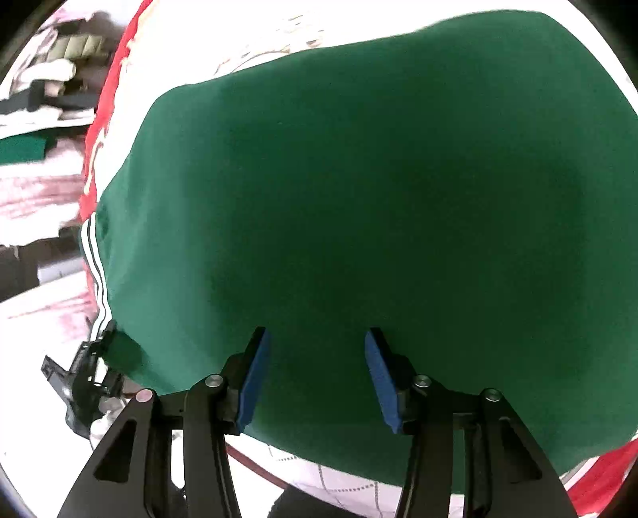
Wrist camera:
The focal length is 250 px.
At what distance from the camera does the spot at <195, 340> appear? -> ~150 mm
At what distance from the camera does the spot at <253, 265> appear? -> ~136 mm
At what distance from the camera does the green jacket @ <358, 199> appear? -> ~121 mm
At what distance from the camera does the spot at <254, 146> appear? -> ~135 mm
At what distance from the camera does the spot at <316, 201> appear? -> ~126 mm
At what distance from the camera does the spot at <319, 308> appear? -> ~126 mm
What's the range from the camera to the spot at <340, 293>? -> ~123 mm
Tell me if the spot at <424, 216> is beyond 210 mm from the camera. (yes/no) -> No
